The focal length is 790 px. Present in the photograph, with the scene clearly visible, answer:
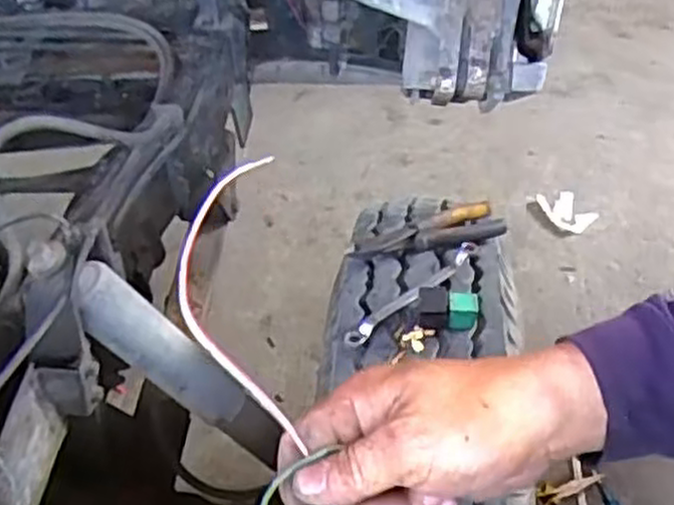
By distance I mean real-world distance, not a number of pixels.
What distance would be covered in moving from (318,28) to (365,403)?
1.128 meters

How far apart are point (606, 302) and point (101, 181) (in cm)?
97.5

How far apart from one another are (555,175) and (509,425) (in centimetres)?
146.8

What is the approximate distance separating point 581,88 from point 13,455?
1563 mm

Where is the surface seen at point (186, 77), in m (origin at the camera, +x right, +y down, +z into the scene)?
(-0.211, -0.246, 1.155)

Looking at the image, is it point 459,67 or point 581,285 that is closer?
point 459,67

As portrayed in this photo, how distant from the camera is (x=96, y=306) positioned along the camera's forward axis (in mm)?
766

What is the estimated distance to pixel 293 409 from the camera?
149.5 centimetres

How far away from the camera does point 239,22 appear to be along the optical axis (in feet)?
4.189

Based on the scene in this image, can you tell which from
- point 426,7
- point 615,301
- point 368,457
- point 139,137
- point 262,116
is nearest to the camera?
point 368,457

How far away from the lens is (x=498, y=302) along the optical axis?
72.1 centimetres

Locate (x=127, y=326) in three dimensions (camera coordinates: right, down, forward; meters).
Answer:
(-0.205, 0.074, 0.795)

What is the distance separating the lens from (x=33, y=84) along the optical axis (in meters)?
1.397

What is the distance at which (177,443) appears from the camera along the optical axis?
914 mm

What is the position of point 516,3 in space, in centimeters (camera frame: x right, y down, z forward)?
(20.3, -28.0, 88.4)

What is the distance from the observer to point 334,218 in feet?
5.551

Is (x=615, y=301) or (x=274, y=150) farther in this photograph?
(x=274, y=150)

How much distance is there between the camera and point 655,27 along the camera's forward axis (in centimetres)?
199.8

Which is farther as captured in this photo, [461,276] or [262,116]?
[262,116]

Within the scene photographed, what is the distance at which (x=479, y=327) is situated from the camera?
27.78 inches

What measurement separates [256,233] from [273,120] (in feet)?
0.846

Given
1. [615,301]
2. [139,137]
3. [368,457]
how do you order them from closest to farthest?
[368,457] < [139,137] < [615,301]

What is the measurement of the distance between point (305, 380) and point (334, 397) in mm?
1136
